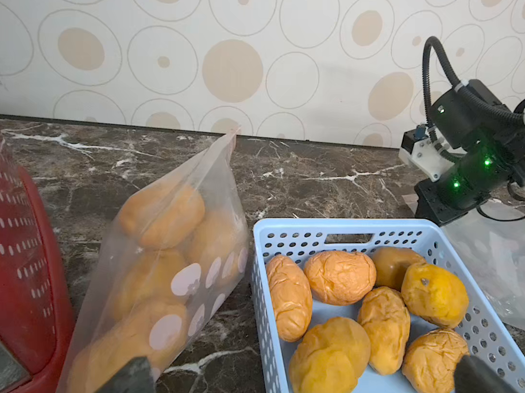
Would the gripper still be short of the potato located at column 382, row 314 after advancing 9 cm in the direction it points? Yep.
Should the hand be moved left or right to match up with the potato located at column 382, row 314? From what I can see, right.
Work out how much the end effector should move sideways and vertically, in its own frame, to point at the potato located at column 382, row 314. Go 8.6 cm to the right and 18.4 cm down.
